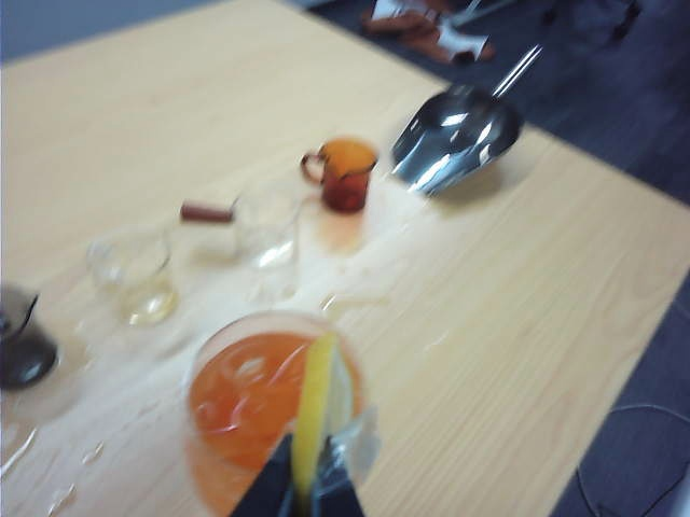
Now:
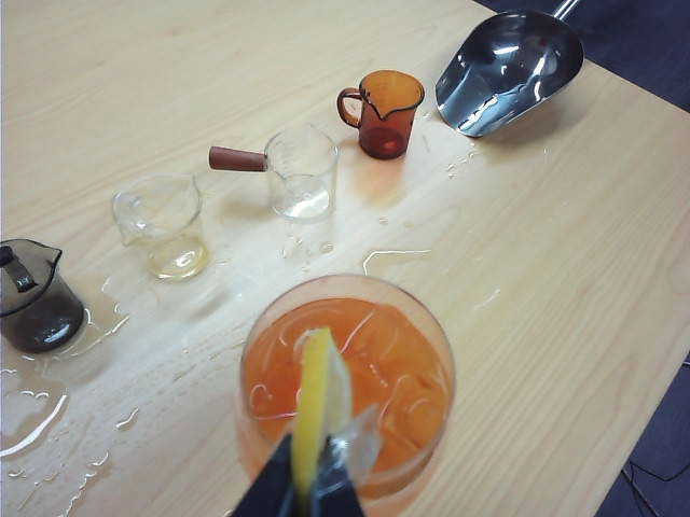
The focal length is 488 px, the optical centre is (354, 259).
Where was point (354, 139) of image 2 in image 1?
[317, 196]
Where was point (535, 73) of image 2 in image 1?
[480, 140]
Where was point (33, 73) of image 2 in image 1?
[21, 135]
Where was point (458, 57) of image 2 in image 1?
[411, 126]
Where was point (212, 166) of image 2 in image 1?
[183, 220]
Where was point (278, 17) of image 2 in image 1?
[252, 89]
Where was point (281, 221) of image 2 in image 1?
[248, 268]
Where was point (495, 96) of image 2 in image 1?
[445, 159]
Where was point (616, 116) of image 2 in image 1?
[554, 177]
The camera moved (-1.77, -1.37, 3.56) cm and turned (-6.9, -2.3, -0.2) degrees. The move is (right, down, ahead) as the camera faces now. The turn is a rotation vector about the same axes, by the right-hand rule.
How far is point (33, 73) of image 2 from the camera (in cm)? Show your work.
Match in image 1: (21, 135)
Lens distortion: small
Without the rotation = (21, 135) rotated by (6.9, 2.3, 0.2) degrees = (37, 73)
Shift in x = 37 − 33 = 4 px, too small to triangulate
Depth by eye ≈ 51.1 cm
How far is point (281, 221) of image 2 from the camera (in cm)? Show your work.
Match in image 1: (248, 268)
Lens distortion: small
Without the rotation = (248, 268) rotated by (6.9, 2.3, 0.2) degrees = (268, 209)
Shift in x = 268 − 281 = -13 px
Pixels from centre = 268 − 354 = -86 px
Depth = (focal length × move right − pixels from centre × move ahead) ÷ shift = (488 × (-1.77) − (-86) × 3.56) ÷ (-13) = (-863.76 − (-306.16)) ÷ (-13) = -557.6 ÷ (-13) = 42.9 cm
